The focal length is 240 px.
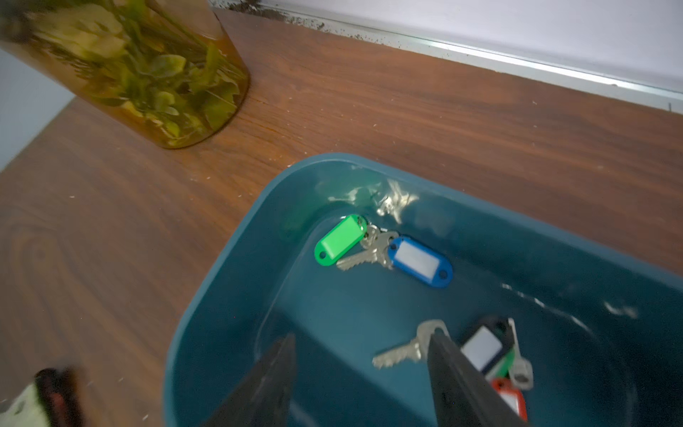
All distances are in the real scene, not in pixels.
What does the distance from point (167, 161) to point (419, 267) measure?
307 millimetres

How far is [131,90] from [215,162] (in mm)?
87

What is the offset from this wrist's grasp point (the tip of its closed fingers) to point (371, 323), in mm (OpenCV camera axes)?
(16, 24, 80)

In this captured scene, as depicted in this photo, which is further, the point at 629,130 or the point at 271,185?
the point at 629,130

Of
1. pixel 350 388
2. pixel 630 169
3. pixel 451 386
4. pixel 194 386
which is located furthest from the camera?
pixel 630 169

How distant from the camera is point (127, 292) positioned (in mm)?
229

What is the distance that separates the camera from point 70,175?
312mm

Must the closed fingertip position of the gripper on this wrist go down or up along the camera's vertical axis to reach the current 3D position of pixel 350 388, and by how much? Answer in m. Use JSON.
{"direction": "down", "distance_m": 0.061}

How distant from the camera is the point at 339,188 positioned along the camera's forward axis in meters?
0.180

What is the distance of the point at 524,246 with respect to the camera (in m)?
0.135

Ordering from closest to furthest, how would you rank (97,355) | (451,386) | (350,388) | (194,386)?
(451,386)
(194,386)
(350,388)
(97,355)

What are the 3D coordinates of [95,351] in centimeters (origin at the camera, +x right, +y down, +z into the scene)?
(-22.4, 11.3, 21.1)

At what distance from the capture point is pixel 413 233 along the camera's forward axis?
0.185 metres

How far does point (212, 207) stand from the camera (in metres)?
0.250

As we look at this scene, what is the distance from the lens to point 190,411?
0.123 meters

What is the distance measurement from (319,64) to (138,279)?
297 mm

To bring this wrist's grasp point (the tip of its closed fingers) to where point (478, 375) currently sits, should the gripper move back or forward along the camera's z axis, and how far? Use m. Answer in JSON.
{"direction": "back", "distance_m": 0.030}

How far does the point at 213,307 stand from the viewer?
5.73 inches

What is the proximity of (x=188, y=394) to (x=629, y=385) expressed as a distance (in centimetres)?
24.5

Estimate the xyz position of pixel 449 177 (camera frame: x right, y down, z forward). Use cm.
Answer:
(8.9, -3.0, 21.3)

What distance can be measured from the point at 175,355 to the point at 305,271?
3.73 inches

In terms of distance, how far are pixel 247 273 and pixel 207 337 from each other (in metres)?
0.041

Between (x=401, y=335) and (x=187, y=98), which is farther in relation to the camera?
(x=187, y=98)

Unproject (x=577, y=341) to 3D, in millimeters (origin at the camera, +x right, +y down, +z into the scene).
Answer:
(141, 74, 148)

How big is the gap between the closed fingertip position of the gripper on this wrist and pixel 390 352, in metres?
0.085

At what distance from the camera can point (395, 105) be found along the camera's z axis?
25.7 centimetres

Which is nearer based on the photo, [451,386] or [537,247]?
[451,386]
